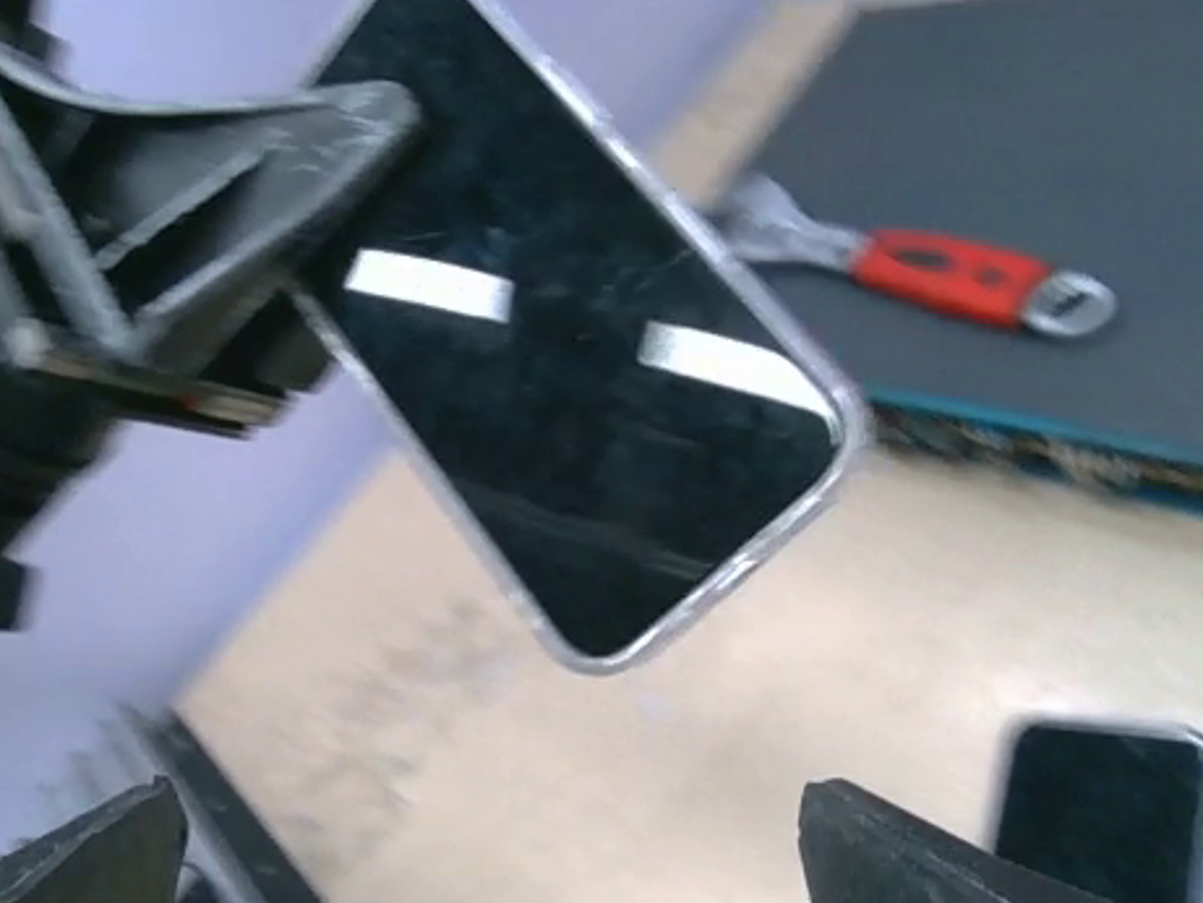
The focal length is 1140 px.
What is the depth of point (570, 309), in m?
0.222
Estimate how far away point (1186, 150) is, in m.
0.503
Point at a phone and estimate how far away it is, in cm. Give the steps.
Location: (606, 390)
Opposite edges: (395, 418), (661, 187)
Apparent size = √((661 - 395)² + (418 - 187)²) = 352 px
Real size ≈ 7.1 cm
Distance = focal length · real size / apparent size = 1140 · 7.1 / 352 = 23.0 cm
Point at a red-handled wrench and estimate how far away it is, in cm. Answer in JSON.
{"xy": [969, 280], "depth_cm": 51.3}
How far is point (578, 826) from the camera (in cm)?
53.5
